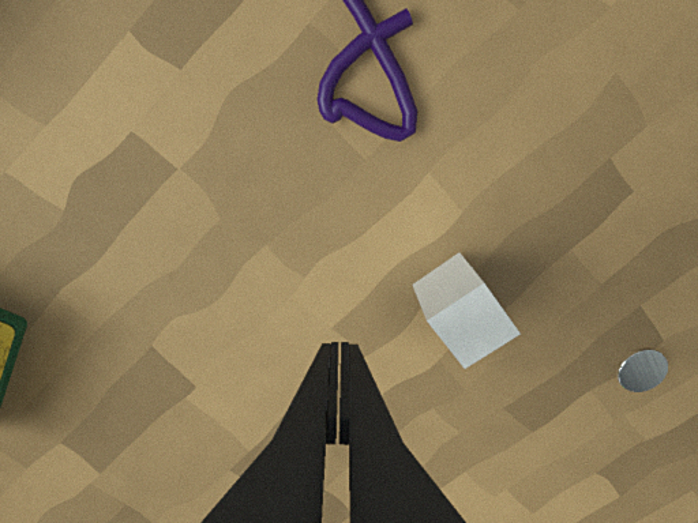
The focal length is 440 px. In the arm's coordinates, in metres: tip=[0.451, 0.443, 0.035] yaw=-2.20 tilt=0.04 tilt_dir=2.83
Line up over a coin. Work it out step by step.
Coin: at (642, 369)
Going straight down, the gripper lands at: (339, 312)
Gap right in the image ~ 0.123 m
Gap up in the image ~ -0.023 m
Image right, in the arm's axes = (cos(yaw), sin(yaw)) = (cos(-2.20), sin(-2.20)) = (-0.589, -0.808)
Image up, in the arm's axes = (-sin(yaw), cos(yaw)) = (0.808, -0.589)
Move = gap right * image right + gap up * image up = 0.123 * (-0.589, -0.808) + (-0.023) * (0.808, -0.589) = (-0.091, -0.086) m
New position = tip + move = (0.451, 0.443) + (-0.091, -0.086) = (0.360, 0.357) m
Length of the move = sqrt((-0.091)**2 + (-0.086)**2) = 0.125 m
Lined up to begin with (within 0.02 m)? 0.125 >= 0.02, so no
